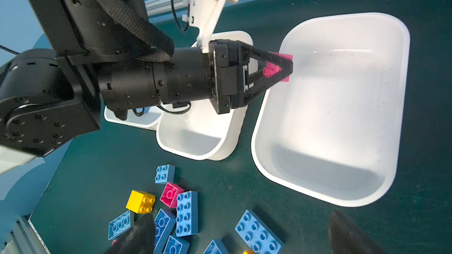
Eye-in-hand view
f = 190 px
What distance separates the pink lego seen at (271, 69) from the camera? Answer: Its depth is about 23.2cm.
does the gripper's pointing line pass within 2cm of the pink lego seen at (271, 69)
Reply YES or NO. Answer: NO
